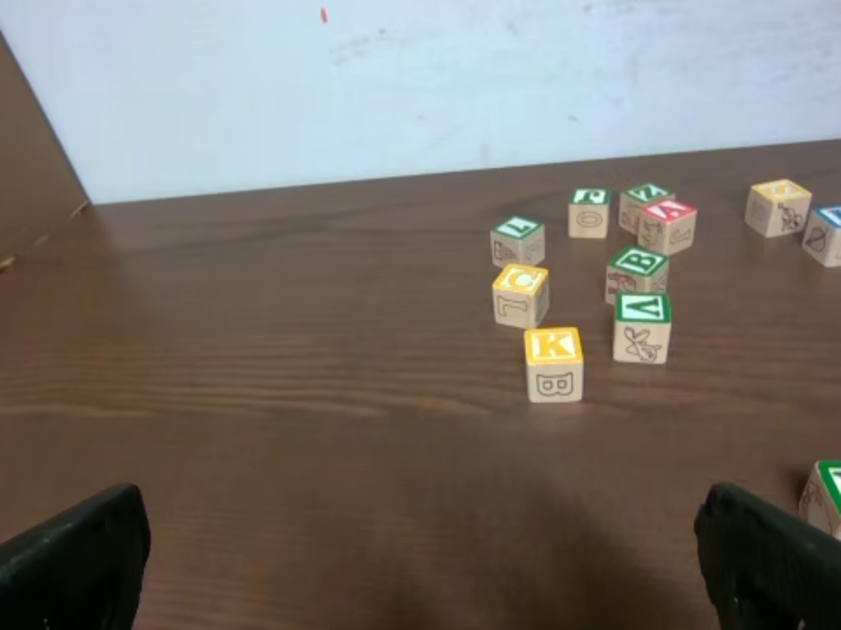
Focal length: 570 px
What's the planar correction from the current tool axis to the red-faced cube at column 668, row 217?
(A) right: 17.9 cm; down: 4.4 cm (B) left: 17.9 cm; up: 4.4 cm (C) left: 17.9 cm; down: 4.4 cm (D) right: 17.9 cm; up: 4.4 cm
A
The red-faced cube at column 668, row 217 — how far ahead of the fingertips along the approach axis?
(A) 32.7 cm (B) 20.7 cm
A
